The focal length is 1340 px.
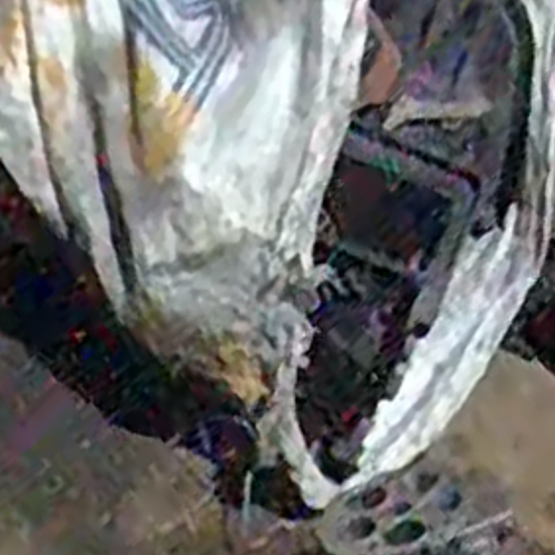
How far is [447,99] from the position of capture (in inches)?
39.26

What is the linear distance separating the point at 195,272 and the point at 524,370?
11.94 inches

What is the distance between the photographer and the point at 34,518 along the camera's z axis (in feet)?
3.344

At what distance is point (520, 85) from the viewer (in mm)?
1026

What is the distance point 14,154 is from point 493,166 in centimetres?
35.6

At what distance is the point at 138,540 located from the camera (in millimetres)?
1008

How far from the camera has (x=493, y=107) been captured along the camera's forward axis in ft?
3.346

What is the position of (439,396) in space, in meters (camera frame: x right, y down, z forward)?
(0.129, 0.095, 1.052)

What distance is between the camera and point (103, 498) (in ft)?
3.349

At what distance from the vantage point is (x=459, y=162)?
39.71 inches

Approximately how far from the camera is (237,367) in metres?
0.940

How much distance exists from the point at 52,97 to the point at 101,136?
0.048 m

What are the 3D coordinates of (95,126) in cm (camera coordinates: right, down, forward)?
(-12.5, -10.4, 93.9)

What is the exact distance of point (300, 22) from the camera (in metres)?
0.898

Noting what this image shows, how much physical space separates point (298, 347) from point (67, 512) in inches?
9.41

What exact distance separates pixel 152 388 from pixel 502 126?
0.334 m

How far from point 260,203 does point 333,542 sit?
24.5 cm

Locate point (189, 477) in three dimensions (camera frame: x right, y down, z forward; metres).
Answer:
(-0.065, 0.150, 1.008)
